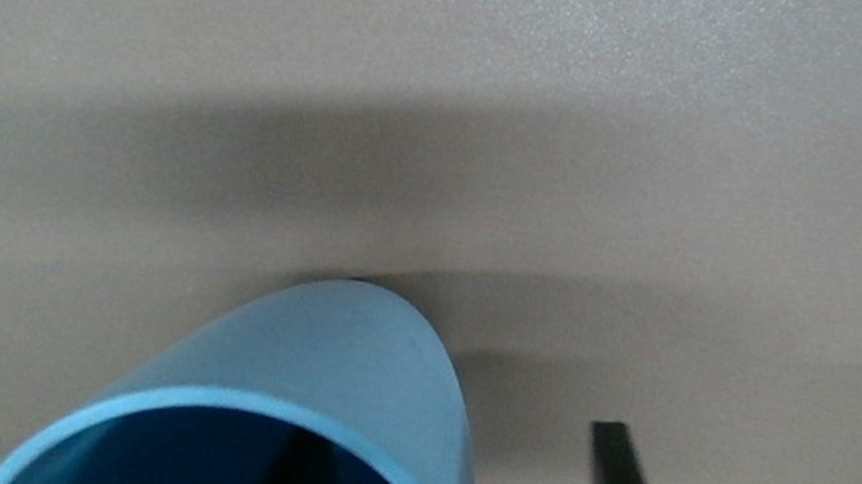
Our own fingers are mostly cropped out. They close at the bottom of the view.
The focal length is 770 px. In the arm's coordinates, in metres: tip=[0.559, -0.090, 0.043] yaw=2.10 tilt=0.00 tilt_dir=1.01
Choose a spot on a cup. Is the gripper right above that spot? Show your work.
Cup: at (338, 387)
Spot straight below the gripper: (460, 461)
Gap right in the picture ≈ -0.020 m
Gap up in the picture ≈ 0.028 m
Picture right, in the arm's axes = (cos(yaw), sin(yaw)) = (cos(2.10), sin(2.10)) = (-0.505, 0.863)
Picture up, in the arm's axes = (-sin(yaw), cos(yaw)) = (-0.863, -0.505)
Move = gap right * picture right + gap up * picture up = -0.020 * (-0.505, 0.863) + 0.028 * (-0.863, -0.505) = (-0.014, -0.031) m
New position = tip + move = (0.559, -0.090) + (-0.014, -0.031) = (0.545, -0.121) m
Distance to move = sqrt((-0.014)^2 + (-0.031)^2) = 0.034 m
Lined up (within 0.02 m)? 0.034 >= 0.02, so no
